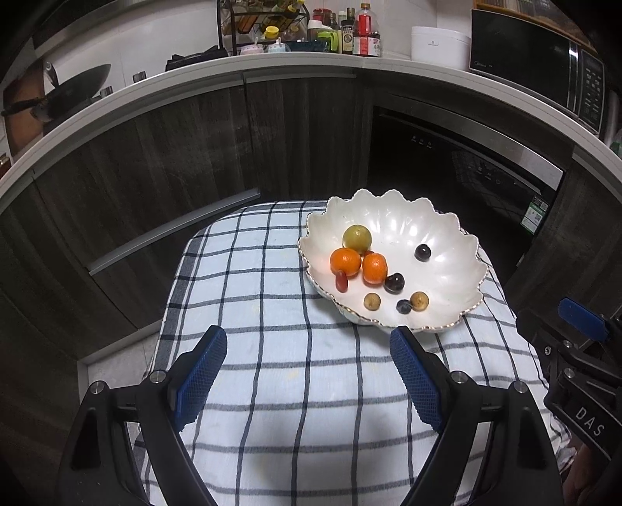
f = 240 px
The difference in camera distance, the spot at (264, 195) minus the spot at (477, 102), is 35 cm.
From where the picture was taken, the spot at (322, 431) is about 22 cm away.
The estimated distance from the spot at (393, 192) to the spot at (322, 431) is 40 cm.
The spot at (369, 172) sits 80 cm from the camera.
